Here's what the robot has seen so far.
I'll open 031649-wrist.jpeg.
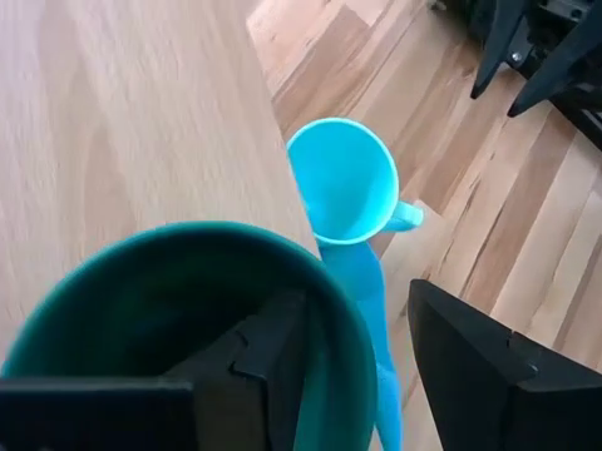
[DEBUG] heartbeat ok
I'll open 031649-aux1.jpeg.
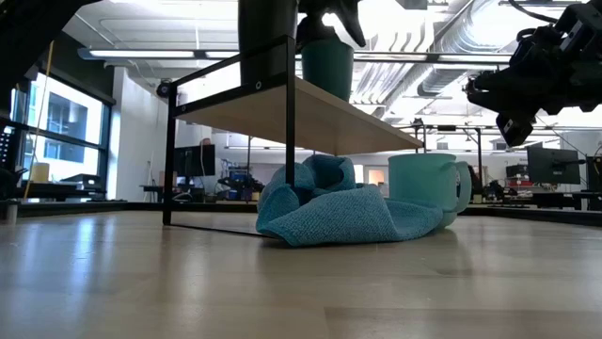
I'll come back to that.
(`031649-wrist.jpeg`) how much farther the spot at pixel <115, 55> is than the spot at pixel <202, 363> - 127 millimeters
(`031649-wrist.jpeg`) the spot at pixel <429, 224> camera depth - 384 millimeters
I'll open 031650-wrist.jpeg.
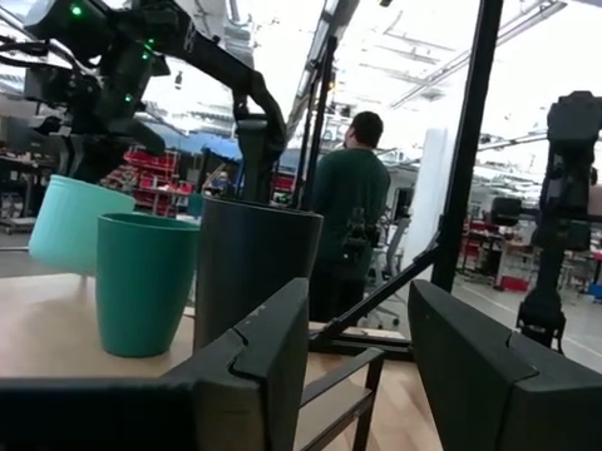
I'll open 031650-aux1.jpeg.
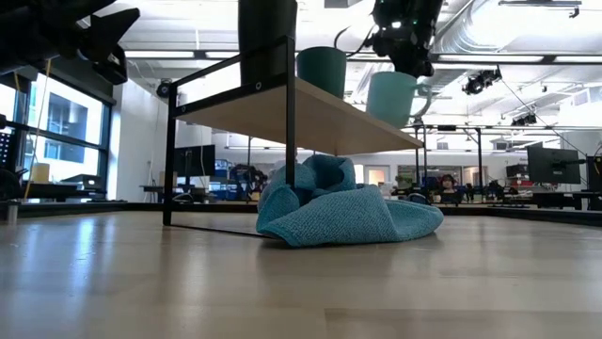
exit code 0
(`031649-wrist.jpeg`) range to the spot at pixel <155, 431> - 37 millimeters
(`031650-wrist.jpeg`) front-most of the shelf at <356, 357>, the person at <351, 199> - The shelf
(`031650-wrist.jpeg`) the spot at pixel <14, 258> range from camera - 4082 millimeters
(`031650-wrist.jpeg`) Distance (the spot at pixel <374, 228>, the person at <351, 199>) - 180 millimeters
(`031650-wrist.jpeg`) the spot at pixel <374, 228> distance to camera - 1973 millimeters
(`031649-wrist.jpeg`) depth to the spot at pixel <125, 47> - 191 millimeters
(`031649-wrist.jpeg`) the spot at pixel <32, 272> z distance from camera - 171 millimeters
